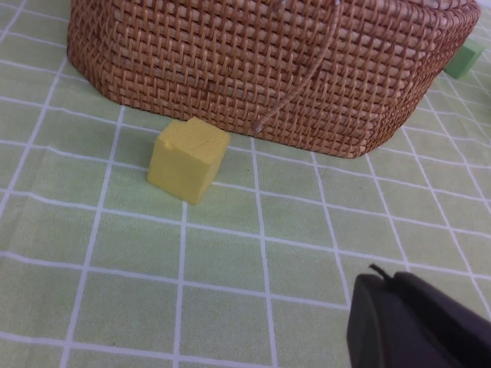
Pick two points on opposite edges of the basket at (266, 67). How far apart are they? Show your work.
Real size ~ 23.8 cm
Edges: (86, 78), (433, 78)
Size in the image = 433 - 86 = 347 px
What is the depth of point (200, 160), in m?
0.252
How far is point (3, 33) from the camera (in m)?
0.340
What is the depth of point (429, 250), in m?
0.324
